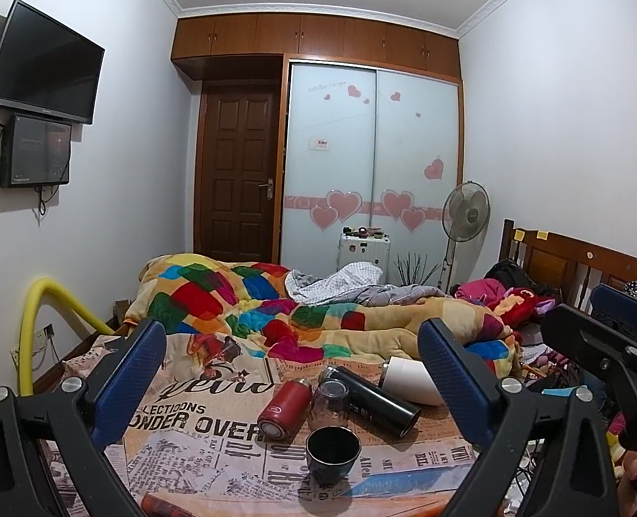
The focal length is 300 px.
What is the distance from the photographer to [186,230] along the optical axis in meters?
2.971

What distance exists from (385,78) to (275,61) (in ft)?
3.103

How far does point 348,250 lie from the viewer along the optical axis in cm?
213.8

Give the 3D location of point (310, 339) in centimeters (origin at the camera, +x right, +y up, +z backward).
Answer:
(-2.3, -26.2, -95.2)

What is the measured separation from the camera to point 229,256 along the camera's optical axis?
307.1 cm

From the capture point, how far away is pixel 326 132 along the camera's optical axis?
2258 millimetres

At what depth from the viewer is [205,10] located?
185.1cm

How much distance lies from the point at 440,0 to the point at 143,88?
2.412m

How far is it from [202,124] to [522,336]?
3175 millimetres

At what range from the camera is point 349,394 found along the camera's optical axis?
477 millimetres

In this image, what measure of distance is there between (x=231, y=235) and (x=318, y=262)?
1074mm

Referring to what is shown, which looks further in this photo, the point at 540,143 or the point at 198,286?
the point at 540,143

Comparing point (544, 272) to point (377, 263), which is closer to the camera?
point (544, 272)

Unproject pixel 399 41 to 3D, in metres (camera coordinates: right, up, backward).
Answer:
(0.754, 1.839, -2.051)

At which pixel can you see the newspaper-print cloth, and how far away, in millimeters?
[203,434], 432 millimeters

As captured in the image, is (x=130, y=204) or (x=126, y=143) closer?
(x=126, y=143)

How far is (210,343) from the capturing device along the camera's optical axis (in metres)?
0.758

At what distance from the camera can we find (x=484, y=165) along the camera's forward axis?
1.997m
